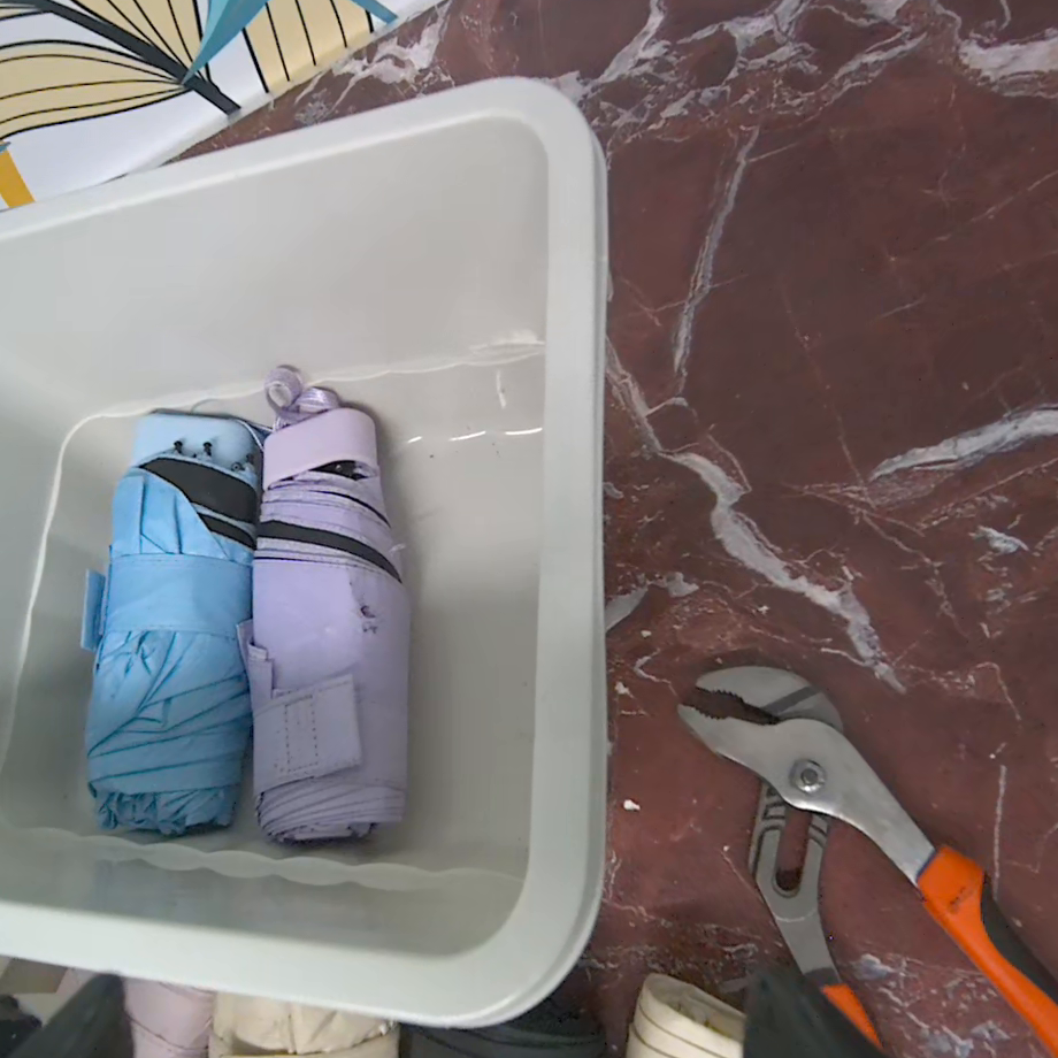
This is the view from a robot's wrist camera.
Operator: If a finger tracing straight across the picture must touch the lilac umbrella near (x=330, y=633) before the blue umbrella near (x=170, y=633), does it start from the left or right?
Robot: Right.
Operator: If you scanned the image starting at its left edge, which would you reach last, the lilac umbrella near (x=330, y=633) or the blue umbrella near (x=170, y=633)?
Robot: The lilac umbrella.
